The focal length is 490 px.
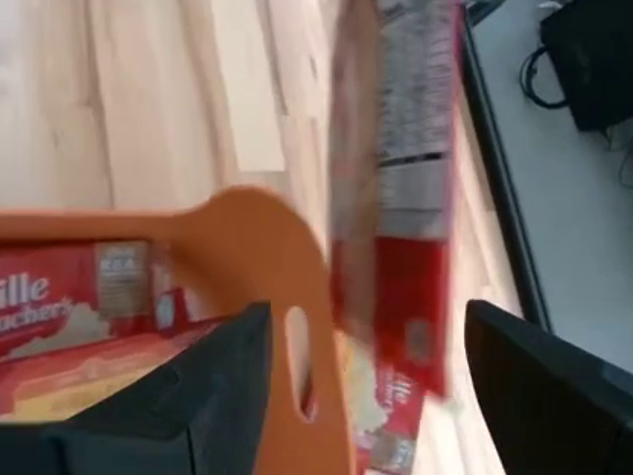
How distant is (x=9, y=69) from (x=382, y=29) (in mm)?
261

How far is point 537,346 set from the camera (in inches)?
3.16

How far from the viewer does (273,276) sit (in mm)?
281

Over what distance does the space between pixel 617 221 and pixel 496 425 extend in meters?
2.801

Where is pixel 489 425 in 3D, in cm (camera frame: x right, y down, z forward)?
(3.3, 3.6, 9.4)

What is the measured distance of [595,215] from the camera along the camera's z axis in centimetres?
234.9

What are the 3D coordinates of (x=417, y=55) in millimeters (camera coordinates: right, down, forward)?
(34, -61, 162)

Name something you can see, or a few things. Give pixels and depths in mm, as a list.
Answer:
- held packet (394, 186): 179 mm

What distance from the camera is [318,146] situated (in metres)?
0.427

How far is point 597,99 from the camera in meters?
2.298

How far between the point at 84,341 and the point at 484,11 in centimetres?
59.9

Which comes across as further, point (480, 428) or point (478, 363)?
point (480, 428)

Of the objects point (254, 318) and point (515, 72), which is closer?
point (254, 318)

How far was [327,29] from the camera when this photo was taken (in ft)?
1.537

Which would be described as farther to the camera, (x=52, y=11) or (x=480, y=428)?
(x=480, y=428)

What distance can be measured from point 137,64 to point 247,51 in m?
0.095

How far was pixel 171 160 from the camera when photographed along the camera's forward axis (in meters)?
0.355

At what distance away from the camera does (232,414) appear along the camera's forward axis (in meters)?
0.074
